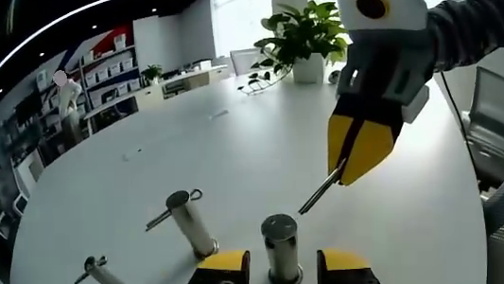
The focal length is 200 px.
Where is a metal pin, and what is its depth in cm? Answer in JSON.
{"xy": [279, 227], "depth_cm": 10.3}
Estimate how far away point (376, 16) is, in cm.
10.7
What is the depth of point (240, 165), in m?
0.283
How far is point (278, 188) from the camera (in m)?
0.232
